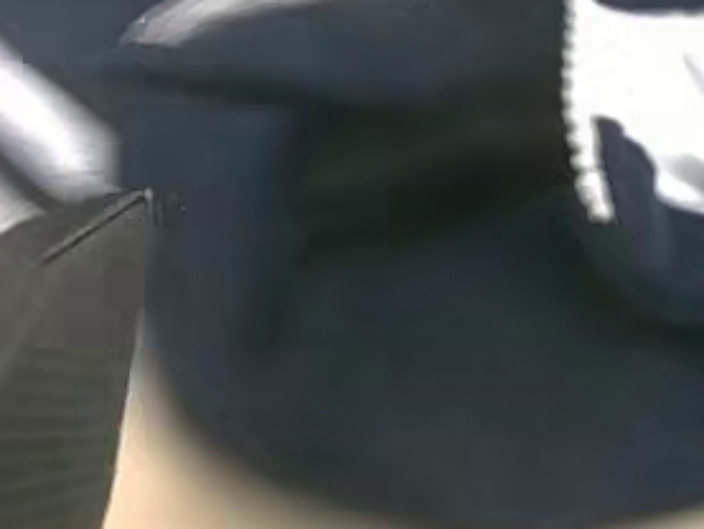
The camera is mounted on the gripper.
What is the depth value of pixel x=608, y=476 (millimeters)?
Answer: 186 mm
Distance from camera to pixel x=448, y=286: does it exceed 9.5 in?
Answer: nope
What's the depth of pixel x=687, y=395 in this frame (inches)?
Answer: 7.5 in
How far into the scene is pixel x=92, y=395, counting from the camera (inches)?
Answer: 3.3 in
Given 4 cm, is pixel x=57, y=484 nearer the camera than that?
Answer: nope
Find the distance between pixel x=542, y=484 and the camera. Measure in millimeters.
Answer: 184 mm
